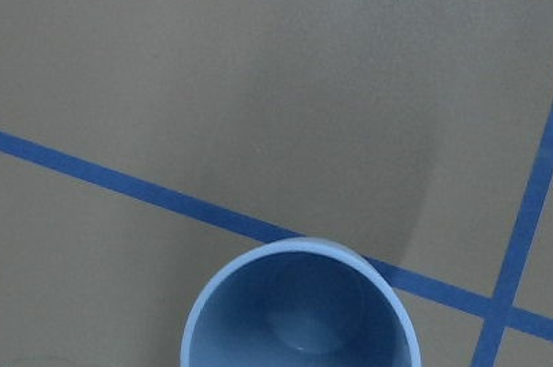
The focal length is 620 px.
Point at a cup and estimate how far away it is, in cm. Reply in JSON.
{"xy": [303, 363], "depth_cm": 29.6}
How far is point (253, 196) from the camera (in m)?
0.314
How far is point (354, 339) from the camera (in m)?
0.303
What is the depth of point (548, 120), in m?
0.302
